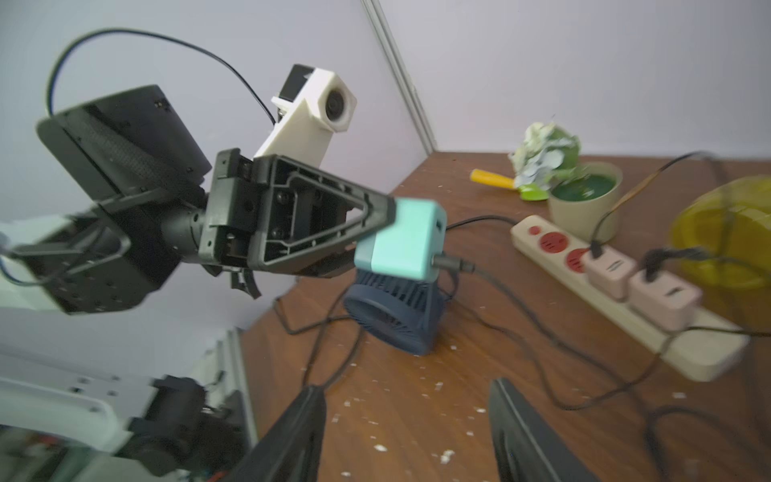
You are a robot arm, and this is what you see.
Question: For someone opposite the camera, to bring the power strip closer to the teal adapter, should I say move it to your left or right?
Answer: Right

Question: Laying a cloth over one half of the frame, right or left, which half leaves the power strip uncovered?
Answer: Left

